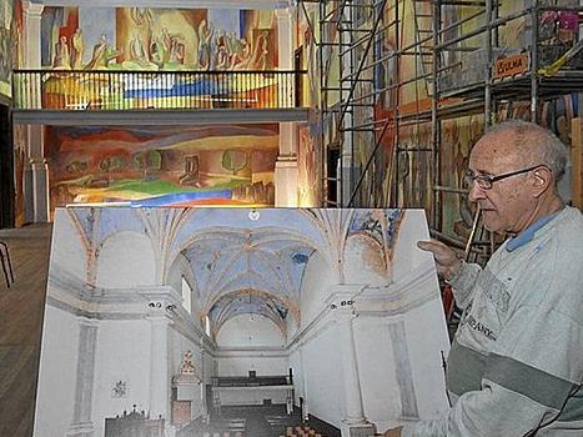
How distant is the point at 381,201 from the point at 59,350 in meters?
10.7

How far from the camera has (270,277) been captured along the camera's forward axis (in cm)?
339

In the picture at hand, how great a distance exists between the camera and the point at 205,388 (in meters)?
3.12

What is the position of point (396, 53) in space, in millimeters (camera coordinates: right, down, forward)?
(1249, -1984, 9491)

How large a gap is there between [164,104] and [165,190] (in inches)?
92.8

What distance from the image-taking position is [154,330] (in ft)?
10.2

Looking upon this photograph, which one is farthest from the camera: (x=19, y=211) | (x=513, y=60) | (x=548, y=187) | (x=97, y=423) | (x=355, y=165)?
(x=19, y=211)

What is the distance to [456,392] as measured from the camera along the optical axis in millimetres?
2461

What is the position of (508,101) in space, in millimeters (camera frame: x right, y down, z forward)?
(2295, -1242, 8518)

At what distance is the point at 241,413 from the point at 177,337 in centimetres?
39

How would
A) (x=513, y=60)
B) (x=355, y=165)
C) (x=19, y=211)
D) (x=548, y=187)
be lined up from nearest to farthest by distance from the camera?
(x=548, y=187) → (x=513, y=60) → (x=355, y=165) → (x=19, y=211)

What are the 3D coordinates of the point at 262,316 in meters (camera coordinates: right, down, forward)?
(-0.12, 0.41, 3.32)

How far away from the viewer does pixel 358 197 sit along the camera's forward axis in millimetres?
14938

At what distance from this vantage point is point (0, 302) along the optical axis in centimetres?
912

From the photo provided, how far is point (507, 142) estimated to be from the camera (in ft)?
7.41

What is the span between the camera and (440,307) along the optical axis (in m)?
3.30

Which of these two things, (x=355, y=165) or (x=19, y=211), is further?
(x=19, y=211)

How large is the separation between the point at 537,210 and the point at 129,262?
1649 millimetres

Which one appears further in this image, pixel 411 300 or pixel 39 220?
pixel 39 220

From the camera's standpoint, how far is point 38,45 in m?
20.7

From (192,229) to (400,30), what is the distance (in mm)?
9656

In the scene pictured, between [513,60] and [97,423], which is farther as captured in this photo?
[513,60]

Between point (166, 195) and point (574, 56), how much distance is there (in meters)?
16.2
